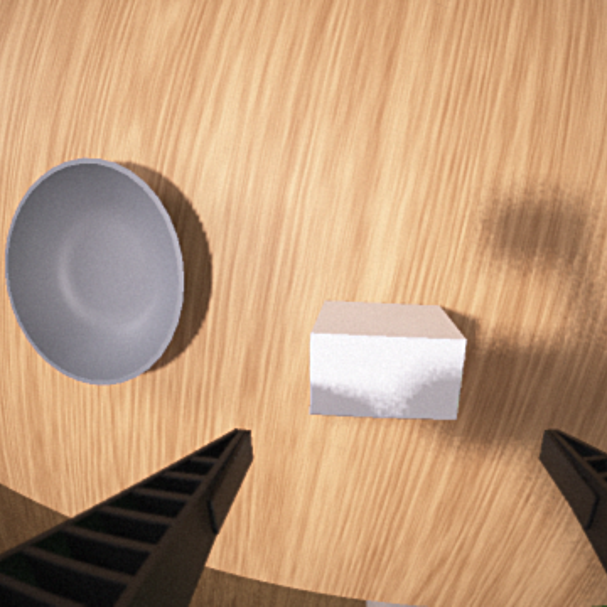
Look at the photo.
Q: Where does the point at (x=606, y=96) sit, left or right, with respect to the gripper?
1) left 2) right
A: 2)
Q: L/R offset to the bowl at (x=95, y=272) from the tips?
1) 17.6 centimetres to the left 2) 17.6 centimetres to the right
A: 1)
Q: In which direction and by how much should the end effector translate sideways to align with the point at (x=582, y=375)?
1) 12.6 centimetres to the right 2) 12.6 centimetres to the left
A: 1)
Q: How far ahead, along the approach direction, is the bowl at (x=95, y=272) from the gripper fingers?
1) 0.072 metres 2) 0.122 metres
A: 2)
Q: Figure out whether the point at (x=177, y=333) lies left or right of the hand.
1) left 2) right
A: 1)
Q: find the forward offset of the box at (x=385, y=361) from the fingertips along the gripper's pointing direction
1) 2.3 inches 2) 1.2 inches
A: 1)
